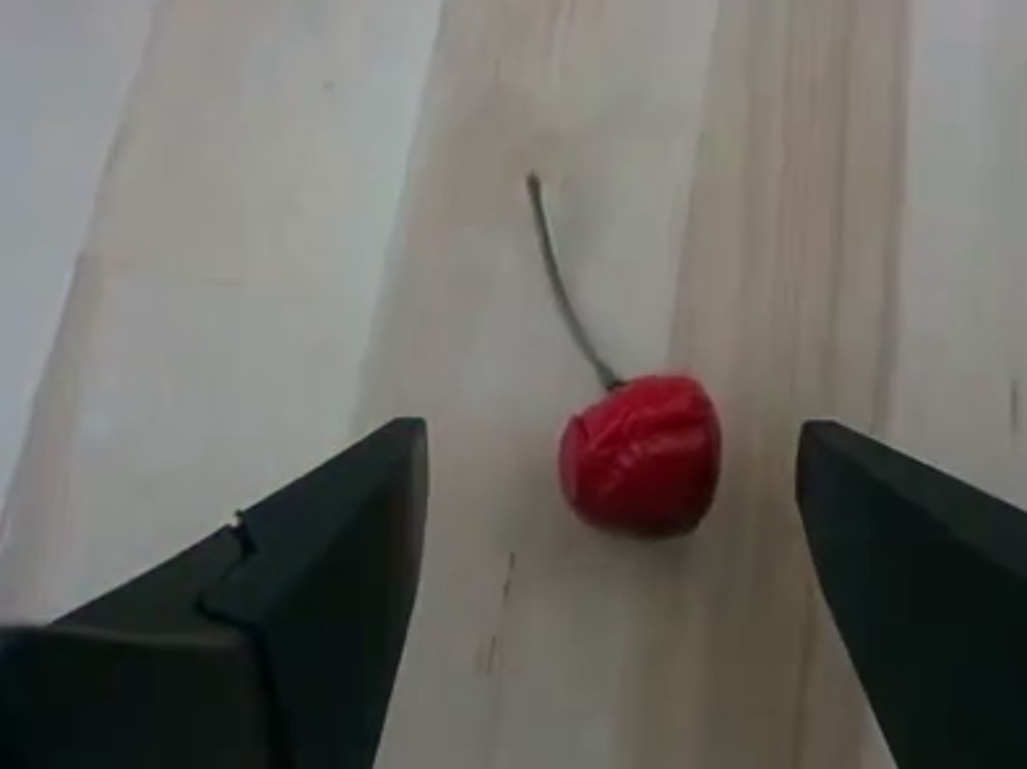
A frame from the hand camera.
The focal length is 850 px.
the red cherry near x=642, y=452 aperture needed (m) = 0.021
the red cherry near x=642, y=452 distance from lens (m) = 0.107
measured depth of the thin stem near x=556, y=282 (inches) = 5.0
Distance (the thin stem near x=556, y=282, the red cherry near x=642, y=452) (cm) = 3.2
